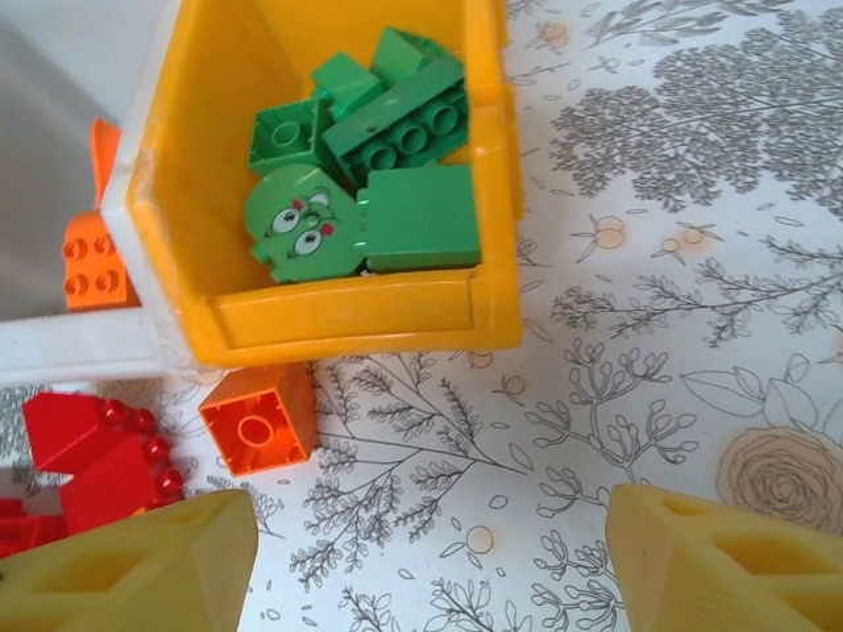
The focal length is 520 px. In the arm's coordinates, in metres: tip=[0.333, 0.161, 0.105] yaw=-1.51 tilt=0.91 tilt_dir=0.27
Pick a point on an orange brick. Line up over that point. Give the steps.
Orange brick: at (260, 419)
Where the gripper would land: (500, 533)
Offset right in the picture ≈ -0.080 m
Offset up in the picture ≈ 0.039 m
Picture right, in the arm's axes = (cos(yaw), sin(yaw)) = (cos(-1.51), sin(-1.51)) = (0.061, -0.998)
Picture up, in the arm's axes = (-sin(yaw), cos(yaw)) = (0.998, 0.061)
Move = offset right × picture right + offset up × picture up = -0.080 × (0.061, -0.998) + 0.039 × (0.998, 0.061) = (0.034, 0.082) m
Goal = tip + move = (0.333, 0.161) + (0.034, 0.082) = (0.367, 0.243) m
Distance to move = √(0.034² + 0.082²) = 0.089 m
Lined up before moving (within 0.02 m)? 0.089 ≥ 0.02, so no
